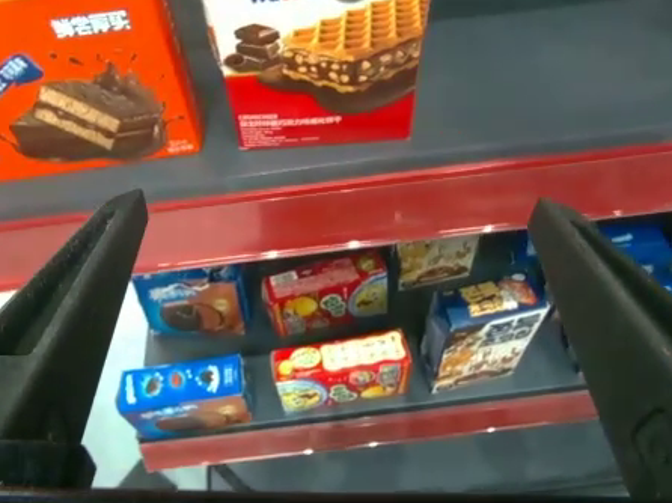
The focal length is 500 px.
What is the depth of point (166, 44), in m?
0.227
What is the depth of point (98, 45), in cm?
22.2
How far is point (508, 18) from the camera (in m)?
0.346
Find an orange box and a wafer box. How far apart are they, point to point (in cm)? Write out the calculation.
Orange box: at (344, 371), depth ≈ 52.7 cm
Wafer box: at (317, 23), depth ≈ 22.0 cm
Gap across the image ≈ 24.1 cm
Depth gap = 52.7 − 22.0 = 30.7 cm
Distance = √(gap across the image² + depth gap²) = √(24.1² + 30.7²) = 39.0 cm
